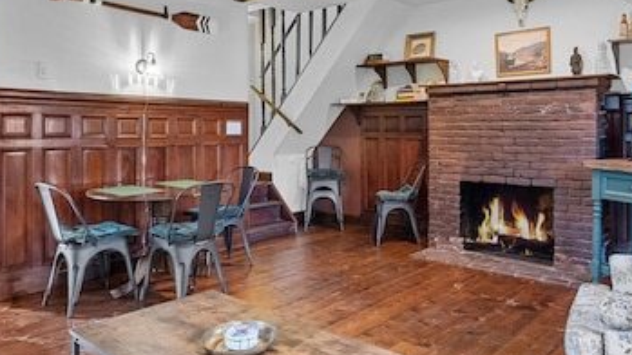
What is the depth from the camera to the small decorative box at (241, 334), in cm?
182.1
